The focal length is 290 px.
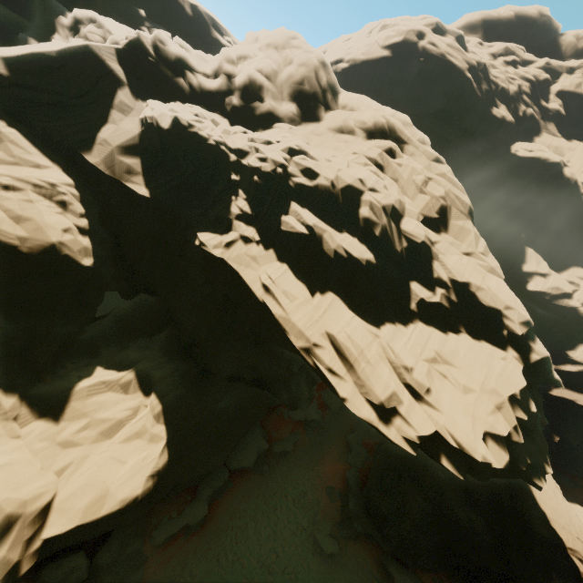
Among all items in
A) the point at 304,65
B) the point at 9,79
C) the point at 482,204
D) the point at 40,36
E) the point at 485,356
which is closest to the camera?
the point at 485,356

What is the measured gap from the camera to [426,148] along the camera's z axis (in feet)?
67.3

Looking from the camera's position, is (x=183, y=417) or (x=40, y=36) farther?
(x=40, y=36)

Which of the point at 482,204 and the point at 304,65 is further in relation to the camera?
the point at 482,204

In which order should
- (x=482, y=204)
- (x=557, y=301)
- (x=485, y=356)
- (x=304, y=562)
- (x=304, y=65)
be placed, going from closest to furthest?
(x=485, y=356), (x=304, y=562), (x=304, y=65), (x=557, y=301), (x=482, y=204)

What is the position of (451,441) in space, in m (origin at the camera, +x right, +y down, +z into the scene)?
(6.55, 6.14, 11.94)

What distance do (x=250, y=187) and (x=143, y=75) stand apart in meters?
12.3

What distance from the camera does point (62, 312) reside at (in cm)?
1536

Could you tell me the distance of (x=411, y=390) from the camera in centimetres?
1305

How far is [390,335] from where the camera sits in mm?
14258

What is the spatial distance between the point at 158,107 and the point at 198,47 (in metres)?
39.5

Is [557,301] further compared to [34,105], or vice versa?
[557,301]

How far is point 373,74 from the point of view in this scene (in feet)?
181

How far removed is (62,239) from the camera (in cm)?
1443

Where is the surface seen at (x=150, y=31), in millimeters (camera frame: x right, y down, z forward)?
(-18015, -33290, 37312)

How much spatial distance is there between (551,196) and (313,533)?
63809 mm

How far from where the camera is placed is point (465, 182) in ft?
182

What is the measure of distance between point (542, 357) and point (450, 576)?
17.7m

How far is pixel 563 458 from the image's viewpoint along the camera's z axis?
44344 millimetres

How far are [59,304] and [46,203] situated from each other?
5.17 metres

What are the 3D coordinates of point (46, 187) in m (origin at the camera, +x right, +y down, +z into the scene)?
(-12.69, -5.39, 15.07)

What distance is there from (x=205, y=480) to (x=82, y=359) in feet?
35.2

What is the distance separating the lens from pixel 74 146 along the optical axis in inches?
664
